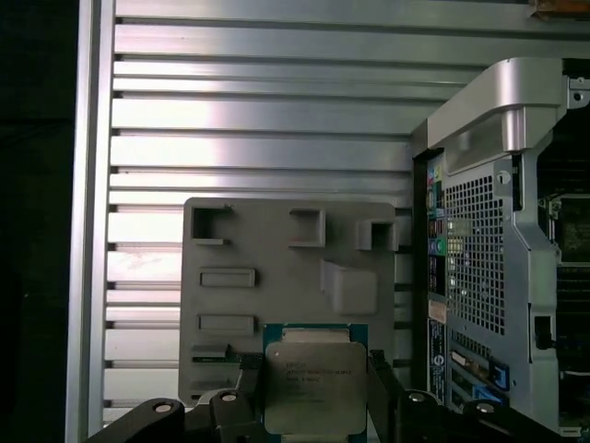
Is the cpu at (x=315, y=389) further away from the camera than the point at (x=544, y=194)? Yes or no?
No.
